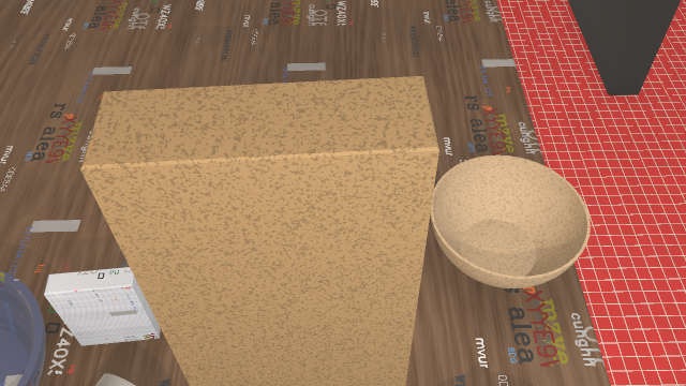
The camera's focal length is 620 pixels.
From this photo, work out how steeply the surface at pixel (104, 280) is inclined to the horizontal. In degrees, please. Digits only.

0

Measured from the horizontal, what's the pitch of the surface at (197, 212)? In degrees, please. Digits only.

90

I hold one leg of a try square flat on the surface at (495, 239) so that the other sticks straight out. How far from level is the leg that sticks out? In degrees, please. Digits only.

90

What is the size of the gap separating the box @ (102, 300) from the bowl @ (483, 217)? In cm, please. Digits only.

18

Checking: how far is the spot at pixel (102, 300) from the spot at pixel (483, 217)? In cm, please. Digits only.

26

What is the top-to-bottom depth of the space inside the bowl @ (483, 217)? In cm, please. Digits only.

4

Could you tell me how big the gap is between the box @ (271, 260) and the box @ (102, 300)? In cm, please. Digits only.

4

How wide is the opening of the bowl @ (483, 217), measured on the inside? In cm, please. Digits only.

10

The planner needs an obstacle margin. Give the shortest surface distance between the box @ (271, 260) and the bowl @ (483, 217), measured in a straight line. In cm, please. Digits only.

6

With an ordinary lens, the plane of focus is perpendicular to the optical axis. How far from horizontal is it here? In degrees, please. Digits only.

40

